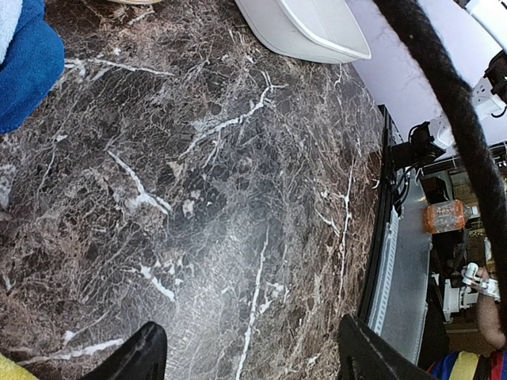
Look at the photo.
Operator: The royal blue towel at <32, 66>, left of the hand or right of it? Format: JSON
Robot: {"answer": "left"}
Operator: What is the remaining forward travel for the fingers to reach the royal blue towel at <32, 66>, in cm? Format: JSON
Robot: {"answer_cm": 9.0}
